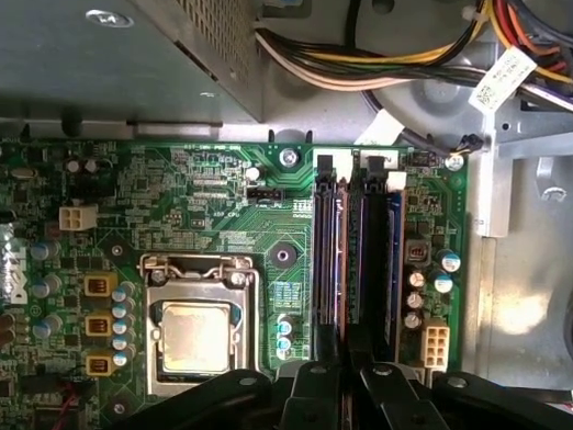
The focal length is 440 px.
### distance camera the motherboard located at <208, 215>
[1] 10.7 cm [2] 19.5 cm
[2] 19.5 cm

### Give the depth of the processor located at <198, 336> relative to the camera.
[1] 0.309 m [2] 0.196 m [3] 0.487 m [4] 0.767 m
[2] 0.196 m

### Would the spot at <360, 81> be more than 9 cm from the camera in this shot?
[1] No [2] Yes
[2] Yes

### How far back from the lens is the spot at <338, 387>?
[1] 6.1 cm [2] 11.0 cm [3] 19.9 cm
[2] 11.0 cm

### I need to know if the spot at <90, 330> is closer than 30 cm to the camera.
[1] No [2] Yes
[2] Yes

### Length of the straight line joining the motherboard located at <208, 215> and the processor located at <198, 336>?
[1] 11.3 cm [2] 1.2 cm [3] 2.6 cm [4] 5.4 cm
[4] 5.4 cm

